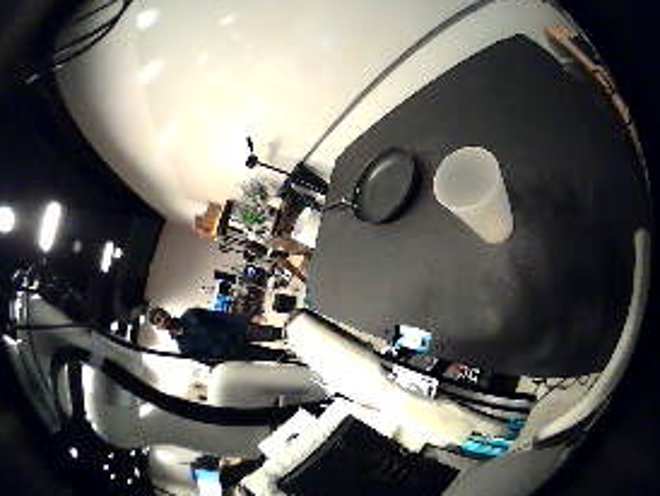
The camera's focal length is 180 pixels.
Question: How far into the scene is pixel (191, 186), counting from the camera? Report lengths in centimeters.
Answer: 196.9

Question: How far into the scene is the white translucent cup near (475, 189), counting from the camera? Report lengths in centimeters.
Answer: 23.5

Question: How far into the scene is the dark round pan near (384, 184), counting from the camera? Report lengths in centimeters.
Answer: 61.5

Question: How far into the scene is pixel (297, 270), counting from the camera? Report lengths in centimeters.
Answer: 257.7

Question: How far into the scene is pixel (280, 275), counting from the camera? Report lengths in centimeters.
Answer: 374.4

